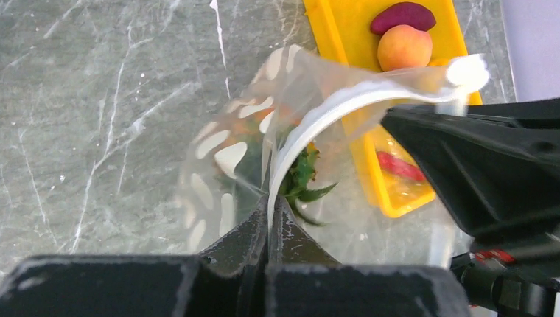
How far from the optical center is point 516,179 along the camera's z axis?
0.14m

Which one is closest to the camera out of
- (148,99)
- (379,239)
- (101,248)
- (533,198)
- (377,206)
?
(533,198)

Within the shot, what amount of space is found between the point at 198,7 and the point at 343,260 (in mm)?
398

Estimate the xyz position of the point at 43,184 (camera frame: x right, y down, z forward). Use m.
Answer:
(-0.248, 0.027, 0.336)

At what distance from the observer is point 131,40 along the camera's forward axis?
382 mm

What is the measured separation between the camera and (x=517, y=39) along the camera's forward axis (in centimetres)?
67.3

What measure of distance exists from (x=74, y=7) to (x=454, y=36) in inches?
20.99

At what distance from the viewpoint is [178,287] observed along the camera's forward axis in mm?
32

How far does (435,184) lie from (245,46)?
0.34 meters

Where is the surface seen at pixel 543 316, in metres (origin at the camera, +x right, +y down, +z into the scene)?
(0.337, 0.202, 0.391)

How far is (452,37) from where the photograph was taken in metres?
0.51

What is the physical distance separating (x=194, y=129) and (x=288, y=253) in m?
0.34

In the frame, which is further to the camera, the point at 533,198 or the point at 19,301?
the point at 533,198

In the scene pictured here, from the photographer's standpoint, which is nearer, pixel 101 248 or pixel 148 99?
pixel 101 248

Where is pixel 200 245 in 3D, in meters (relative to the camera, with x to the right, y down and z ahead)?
(-0.096, 0.105, 0.386)

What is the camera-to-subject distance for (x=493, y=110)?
14.8 centimetres

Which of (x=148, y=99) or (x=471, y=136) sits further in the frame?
(x=148, y=99)

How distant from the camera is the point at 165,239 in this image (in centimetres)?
37.3

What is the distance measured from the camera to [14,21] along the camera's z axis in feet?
1.12

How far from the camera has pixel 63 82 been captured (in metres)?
0.35

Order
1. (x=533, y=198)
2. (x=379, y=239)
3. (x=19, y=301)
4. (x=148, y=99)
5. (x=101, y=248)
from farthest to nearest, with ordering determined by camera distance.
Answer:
1. (x=379, y=239)
2. (x=148, y=99)
3. (x=101, y=248)
4. (x=533, y=198)
5. (x=19, y=301)

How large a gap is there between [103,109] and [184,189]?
128 mm

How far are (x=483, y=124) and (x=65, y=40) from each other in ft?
1.35
